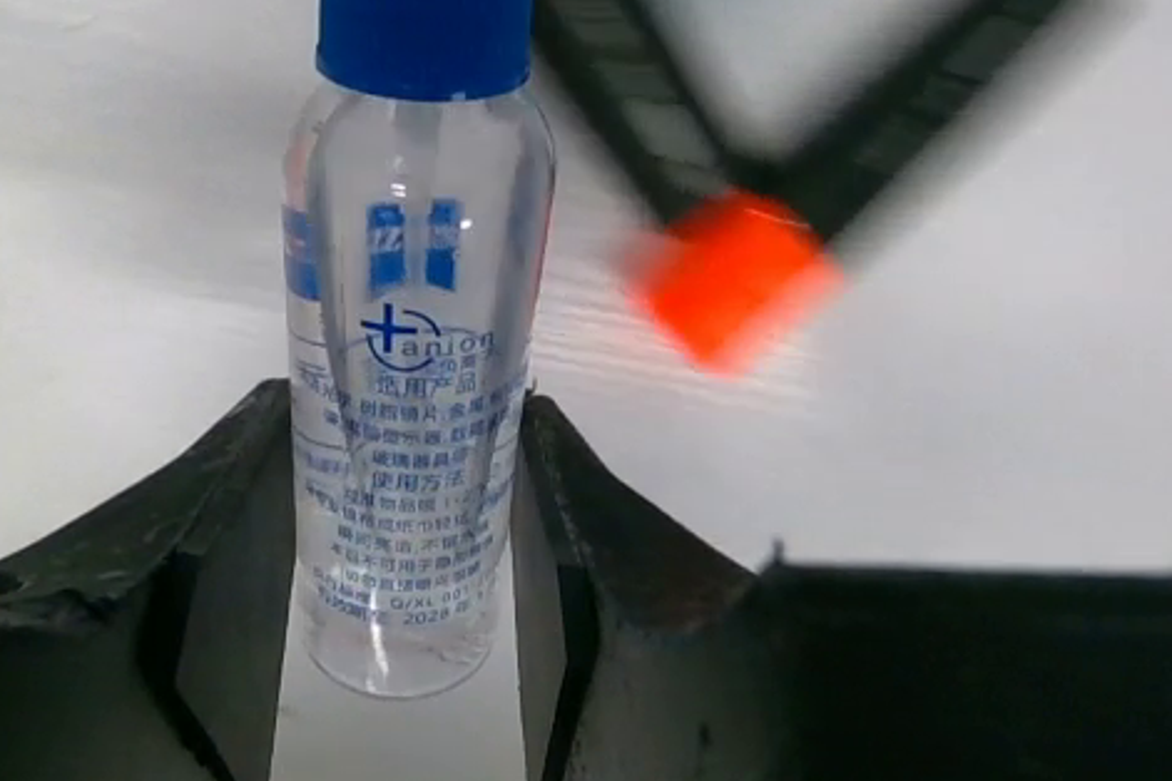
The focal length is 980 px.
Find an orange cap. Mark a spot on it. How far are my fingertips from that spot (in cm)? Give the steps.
Where the fingertips would meet: at (405, 412), depth ≈ 14.9 cm
Orange cap: at (735, 269), depth ≈ 19.0 cm
Ahead = object depth - fingertip depth = 19.0 - 14.9 = 4.1 cm
Right of the fingertips ≈ 6.2 cm
Down from the fingertips ≈ -2.3 cm
Straight-line distance = √(ahead² + right² + down²) = √(4.1² + 6.2² + (-2.3)²) = 7.8 cm
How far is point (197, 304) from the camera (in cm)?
19.2
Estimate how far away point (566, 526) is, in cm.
9.1
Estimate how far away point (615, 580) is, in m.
0.08
